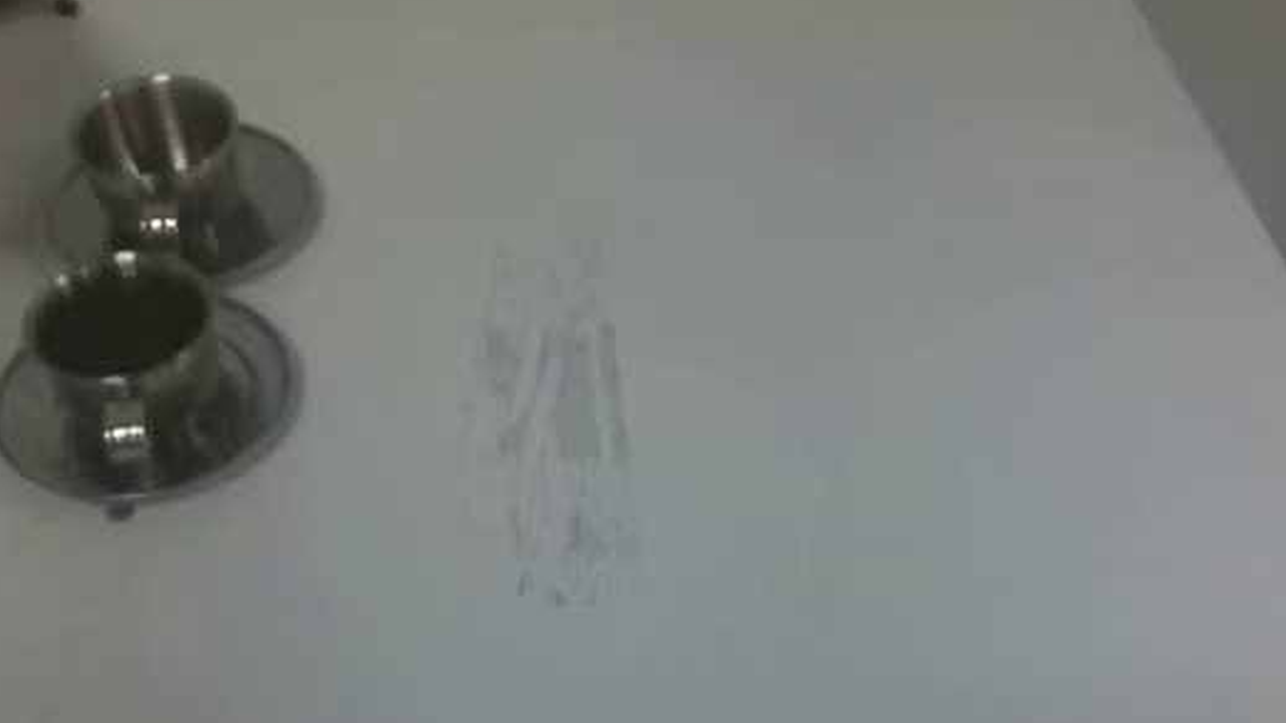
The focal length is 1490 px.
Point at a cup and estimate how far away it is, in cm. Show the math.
Pixel: (155, 145)
Endpoints: (83, 165), (237, 165)
Apparent size = 237 − 83 = 154 px
True size ≈ 5.1 cm
Distance from the camera = focal length × true size / apparent size = 1490 × 5.1 / 154 = 49.3 cm
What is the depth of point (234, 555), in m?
0.46
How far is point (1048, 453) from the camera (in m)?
0.48
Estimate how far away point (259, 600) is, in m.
0.44
